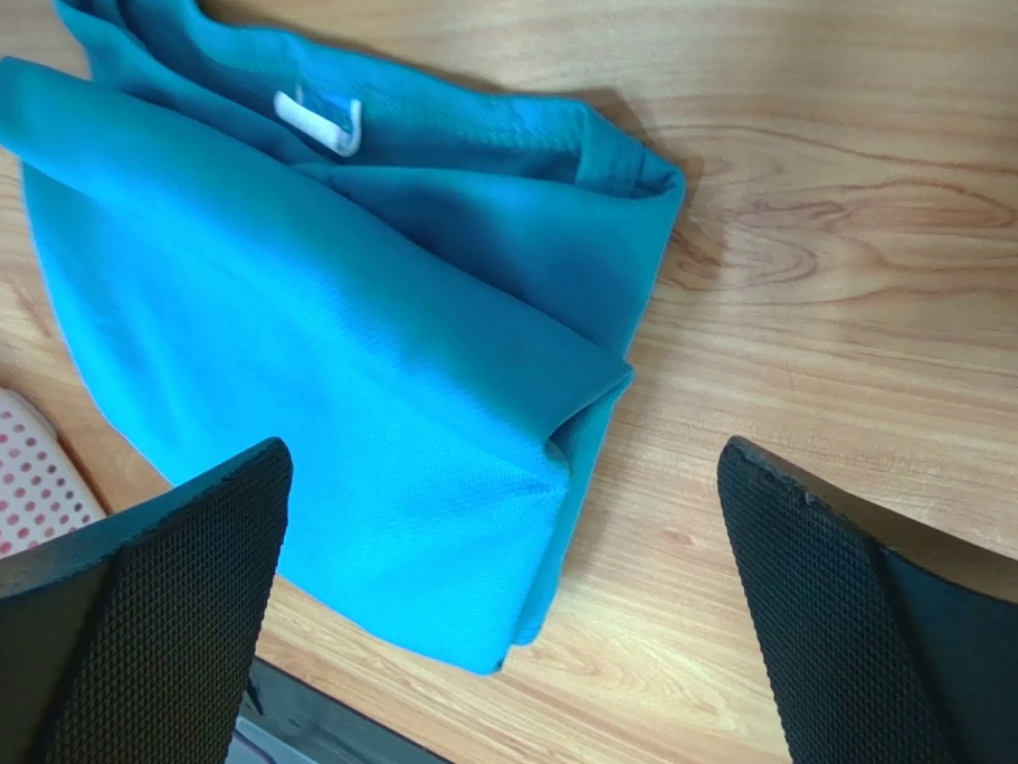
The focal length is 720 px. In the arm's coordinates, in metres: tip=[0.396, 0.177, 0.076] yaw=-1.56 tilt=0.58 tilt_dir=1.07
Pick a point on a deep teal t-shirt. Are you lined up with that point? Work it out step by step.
Deep teal t-shirt: pixel (369, 303)
Where the gripper would land: (529, 418)
Offset right in the picture ≈ -0.044 m
Offset up in the picture ≈ 0.014 m
Picture right, in the arm's axes = (cos(yaw), sin(yaw)) = (cos(-1.56), sin(-1.56)) = (0.011, -1.000)
Picture up, in the arm's axes = (-sin(yaw), cos(yaw)) = (1.000, 0.011)
Move = offset right * picture right + offset up * picture up = -0.044 * (0.011, -1.000) + 0.014 * (1.000, 0.011) = (0.014, 0.044) m
Goal = tip + move = (0.396, 0.177) + (0.014, 0.044) = (0.410, 0.221) m
Distance to move = sqrt(0.014^2 + 0.044^2) = 0.046 m
Lined up (within 0.02 m)? 0.046 >= 0.02, so no
